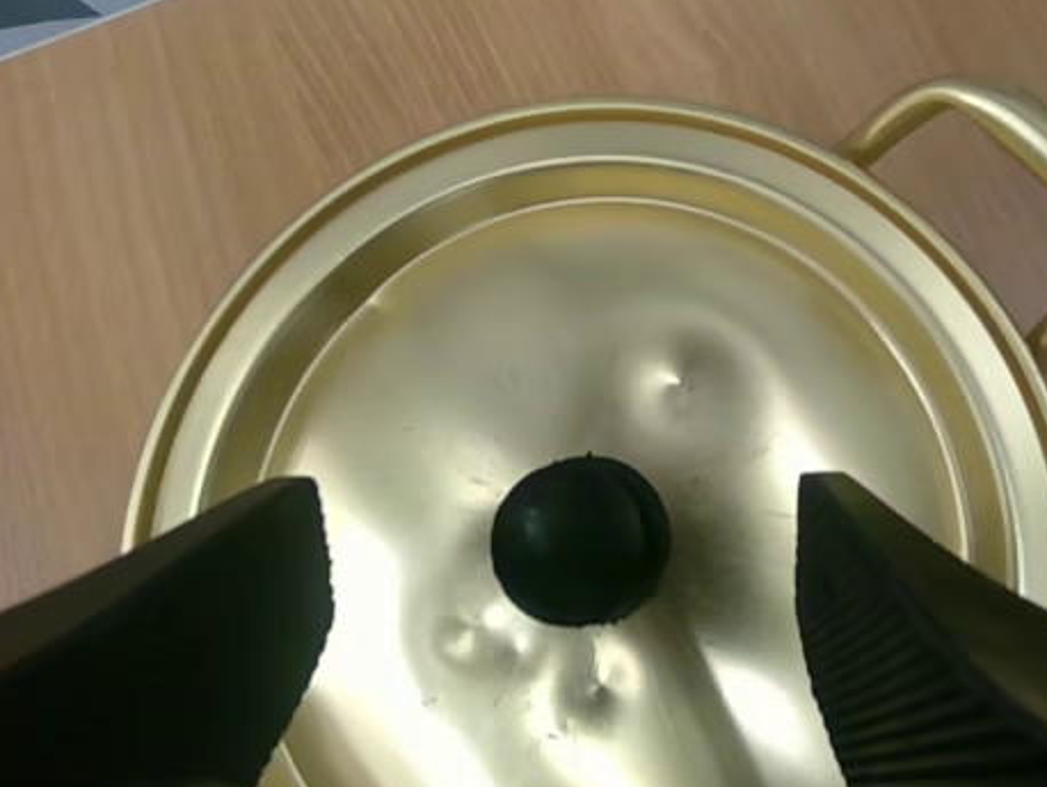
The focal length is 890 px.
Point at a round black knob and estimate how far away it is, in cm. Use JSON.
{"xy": [581, 538], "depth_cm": 13.0}
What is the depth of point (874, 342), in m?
0.17
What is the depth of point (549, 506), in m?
0.13
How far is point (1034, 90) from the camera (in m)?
0.25
